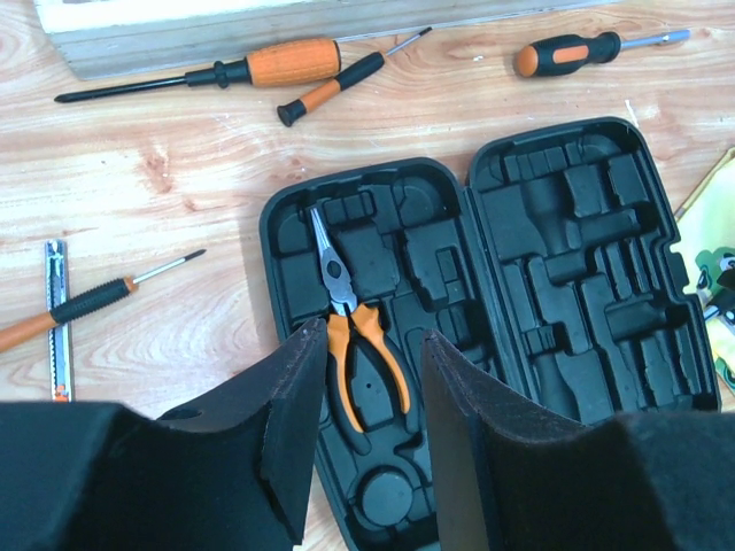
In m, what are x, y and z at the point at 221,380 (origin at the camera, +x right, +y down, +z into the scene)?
(-0.101, 0.066, 0.294)

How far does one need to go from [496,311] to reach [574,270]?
0.08 meters

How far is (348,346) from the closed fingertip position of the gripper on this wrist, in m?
0.15

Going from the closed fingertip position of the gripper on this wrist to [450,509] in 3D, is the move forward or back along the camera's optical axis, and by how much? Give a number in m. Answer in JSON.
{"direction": "back", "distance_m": 0.063}

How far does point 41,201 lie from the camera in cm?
27.7

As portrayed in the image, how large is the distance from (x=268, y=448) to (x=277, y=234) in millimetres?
243

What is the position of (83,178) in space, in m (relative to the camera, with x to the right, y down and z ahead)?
(-0.187, -0.065, 0.284)

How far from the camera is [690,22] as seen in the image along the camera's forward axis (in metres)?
0.43

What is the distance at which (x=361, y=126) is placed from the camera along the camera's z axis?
0.34 m

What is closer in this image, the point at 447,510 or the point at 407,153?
the point at 447,510

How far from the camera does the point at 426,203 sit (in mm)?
336

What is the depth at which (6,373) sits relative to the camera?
0.864ft

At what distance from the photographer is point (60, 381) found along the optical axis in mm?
268

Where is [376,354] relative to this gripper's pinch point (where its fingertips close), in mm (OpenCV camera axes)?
(2, 31, 151)

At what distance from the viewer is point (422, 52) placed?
356 mm

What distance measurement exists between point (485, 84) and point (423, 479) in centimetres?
31.0

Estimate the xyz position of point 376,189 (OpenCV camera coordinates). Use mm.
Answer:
(1, -65, 324)

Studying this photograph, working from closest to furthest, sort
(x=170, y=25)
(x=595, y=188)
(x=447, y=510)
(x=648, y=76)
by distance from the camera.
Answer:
(x=447, y=510) < (x=170, y=25) < (x=595, y=188) < (x=648, y=76)

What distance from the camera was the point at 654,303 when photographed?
1.115 ft

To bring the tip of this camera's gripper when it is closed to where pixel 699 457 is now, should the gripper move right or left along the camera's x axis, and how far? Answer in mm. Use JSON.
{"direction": "right", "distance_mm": 24}

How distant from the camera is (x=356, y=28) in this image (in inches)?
12.79

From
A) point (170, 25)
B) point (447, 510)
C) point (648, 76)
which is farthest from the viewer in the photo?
point (648, 76)

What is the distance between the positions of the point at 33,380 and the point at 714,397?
1.520 ft

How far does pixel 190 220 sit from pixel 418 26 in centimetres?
23.0

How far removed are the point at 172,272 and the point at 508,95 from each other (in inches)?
11.66

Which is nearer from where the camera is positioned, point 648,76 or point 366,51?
point 366,51

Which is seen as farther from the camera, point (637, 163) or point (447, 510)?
point (637, 163)
